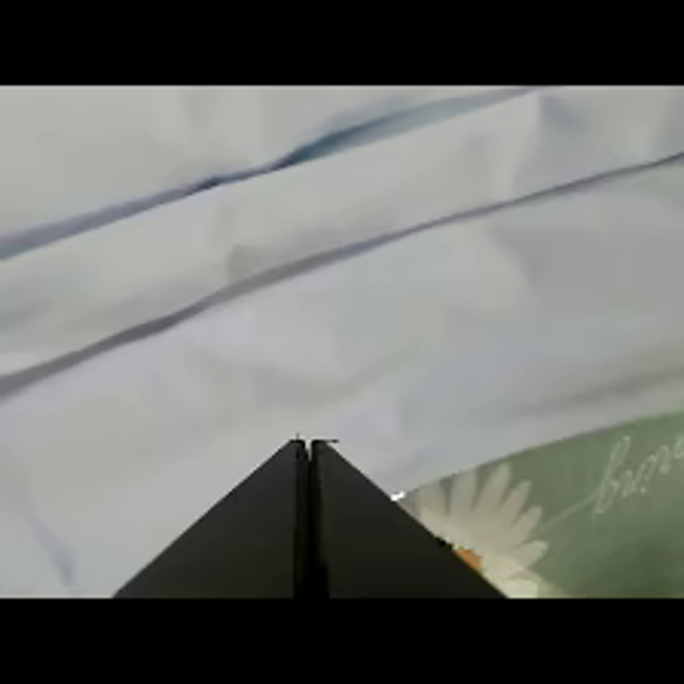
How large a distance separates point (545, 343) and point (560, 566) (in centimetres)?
12.2

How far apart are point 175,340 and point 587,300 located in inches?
8.22

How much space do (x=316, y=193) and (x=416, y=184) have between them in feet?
0.154

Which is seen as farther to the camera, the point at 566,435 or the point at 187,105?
the point at 566,435

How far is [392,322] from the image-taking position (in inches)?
11.84

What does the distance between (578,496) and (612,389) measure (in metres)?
0.058

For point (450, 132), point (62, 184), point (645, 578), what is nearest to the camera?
point (62, 184)

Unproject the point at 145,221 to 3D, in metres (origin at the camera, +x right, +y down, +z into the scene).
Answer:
(-0.057, -0.044, 0.242)

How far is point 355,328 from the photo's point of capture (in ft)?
0.958

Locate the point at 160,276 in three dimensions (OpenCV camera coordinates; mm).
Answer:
(-53, -26, 248)

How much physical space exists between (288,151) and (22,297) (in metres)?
0.105

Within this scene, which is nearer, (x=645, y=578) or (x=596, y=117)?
(x=596, y=117)

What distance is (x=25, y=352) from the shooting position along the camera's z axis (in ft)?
0.755

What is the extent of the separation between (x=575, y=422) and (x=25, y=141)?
0.921ft

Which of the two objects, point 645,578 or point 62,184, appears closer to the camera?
point 62,184

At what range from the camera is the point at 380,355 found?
301 mm

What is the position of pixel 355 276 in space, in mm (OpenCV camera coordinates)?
(15, -31, 288)

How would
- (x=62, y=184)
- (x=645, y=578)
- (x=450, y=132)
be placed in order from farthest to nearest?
(x=645, y=578), (x=450, y=132), (x=62, y=184)

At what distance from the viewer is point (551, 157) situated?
12.94 inches

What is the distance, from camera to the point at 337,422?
11.63 inches

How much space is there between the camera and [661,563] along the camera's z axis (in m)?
0.427

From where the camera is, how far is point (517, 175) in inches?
12.63

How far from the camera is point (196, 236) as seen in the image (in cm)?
25.2
